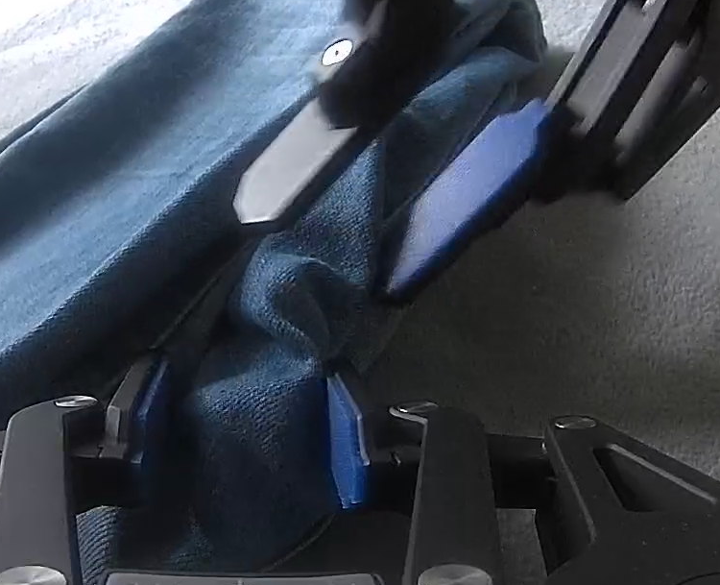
| the point at [465, 404] range from camera (cm) | 17 |
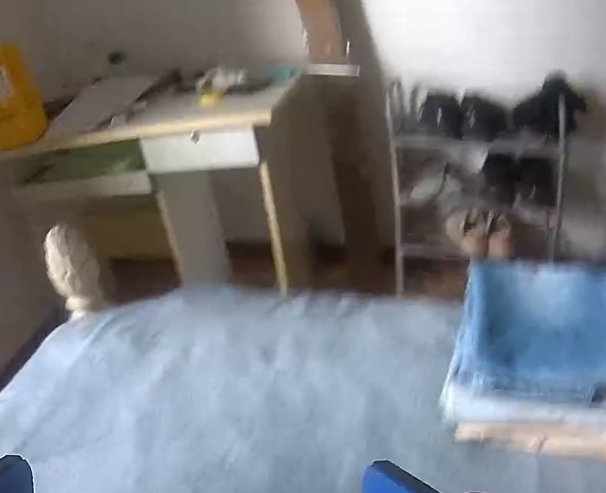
| the point at [307, 243] range from camera (cm) | 157 |
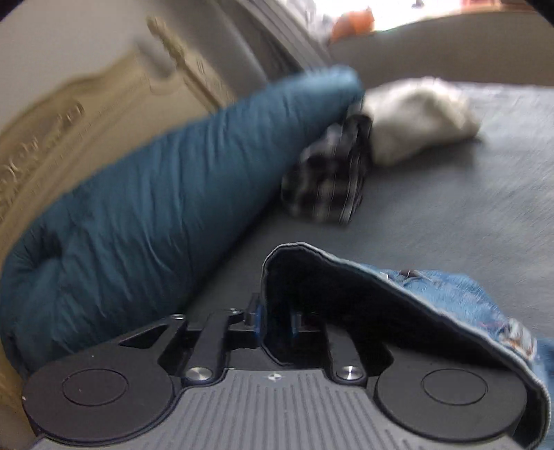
| the point at [431, 210] range from camera (cm) | 33 |
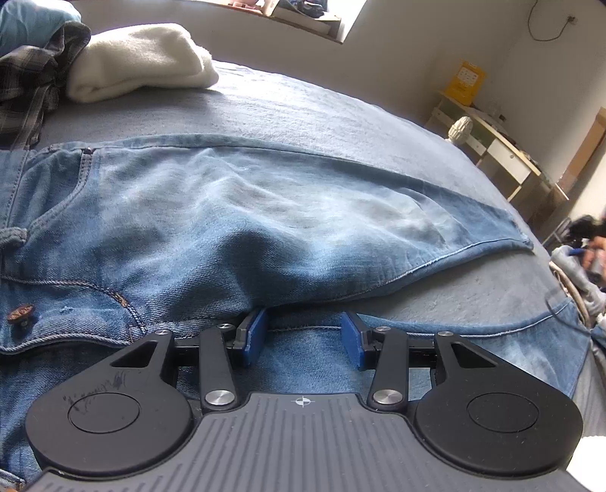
| the point at [284, 52] range from camera (cm) | 111 |
